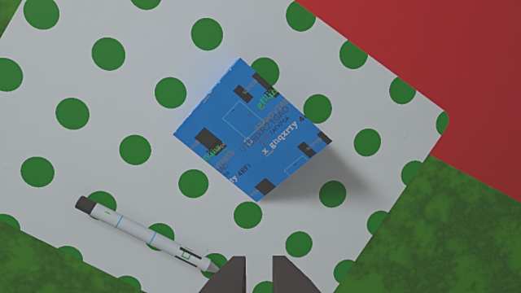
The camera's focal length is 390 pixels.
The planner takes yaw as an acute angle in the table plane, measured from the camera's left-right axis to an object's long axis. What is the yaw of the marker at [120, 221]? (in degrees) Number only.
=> 32
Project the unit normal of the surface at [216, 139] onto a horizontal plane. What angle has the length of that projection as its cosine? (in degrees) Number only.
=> 62
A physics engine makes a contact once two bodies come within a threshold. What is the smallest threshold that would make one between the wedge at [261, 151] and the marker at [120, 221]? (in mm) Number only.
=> 67
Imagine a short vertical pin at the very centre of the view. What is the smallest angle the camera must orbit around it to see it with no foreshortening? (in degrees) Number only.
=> 77
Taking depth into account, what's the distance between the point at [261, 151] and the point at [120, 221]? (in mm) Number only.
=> 134
